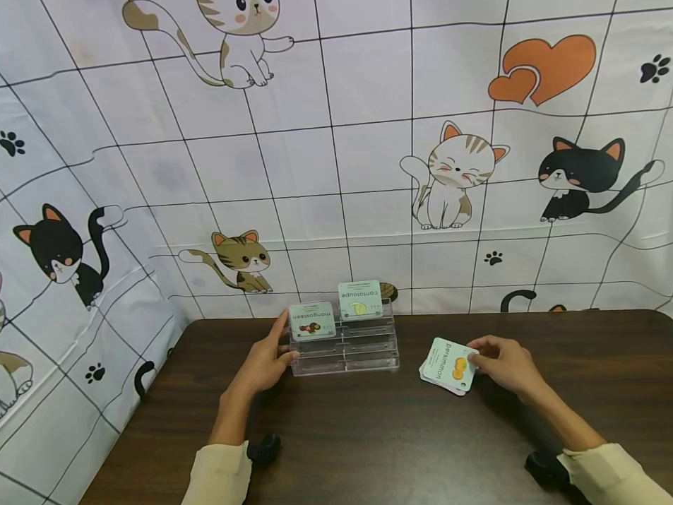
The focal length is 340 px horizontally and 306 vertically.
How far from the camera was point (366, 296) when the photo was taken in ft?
2.14

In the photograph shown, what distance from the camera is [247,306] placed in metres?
0.76

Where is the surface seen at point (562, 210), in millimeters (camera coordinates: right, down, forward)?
(384, -79, 565)

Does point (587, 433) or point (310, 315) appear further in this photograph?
point (310, 315)

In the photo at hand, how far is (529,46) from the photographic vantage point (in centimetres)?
41.4

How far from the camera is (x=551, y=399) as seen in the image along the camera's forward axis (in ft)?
1.44

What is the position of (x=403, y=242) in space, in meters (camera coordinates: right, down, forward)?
(0.125, -0.020, 0.623)

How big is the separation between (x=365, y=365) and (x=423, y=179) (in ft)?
1.26

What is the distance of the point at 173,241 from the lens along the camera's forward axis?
67.5 centimetres

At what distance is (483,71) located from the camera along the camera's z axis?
0.46m

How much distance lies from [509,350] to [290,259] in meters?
0.42

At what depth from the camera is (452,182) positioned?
0.55 meters

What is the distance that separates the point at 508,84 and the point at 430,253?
0.32 m

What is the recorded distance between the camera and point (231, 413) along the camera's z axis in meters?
0.49

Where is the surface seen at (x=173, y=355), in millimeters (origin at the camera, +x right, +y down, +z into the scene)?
(-342, 239, 713)

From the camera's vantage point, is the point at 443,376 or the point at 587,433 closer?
the point at 587,433

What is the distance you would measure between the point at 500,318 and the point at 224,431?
1.853 ft

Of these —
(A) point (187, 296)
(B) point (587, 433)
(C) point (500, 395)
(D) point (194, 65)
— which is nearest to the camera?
(B) point (587, 433)

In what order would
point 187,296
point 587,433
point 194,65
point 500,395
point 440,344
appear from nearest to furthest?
point 587,433 < point 194,65 < point 500,395 < point 440,344 < point 187,296

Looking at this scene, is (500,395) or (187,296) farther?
(187,296)

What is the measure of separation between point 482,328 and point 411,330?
145 mm

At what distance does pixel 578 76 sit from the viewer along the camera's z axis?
419 millimetres

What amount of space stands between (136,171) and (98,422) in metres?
0.46
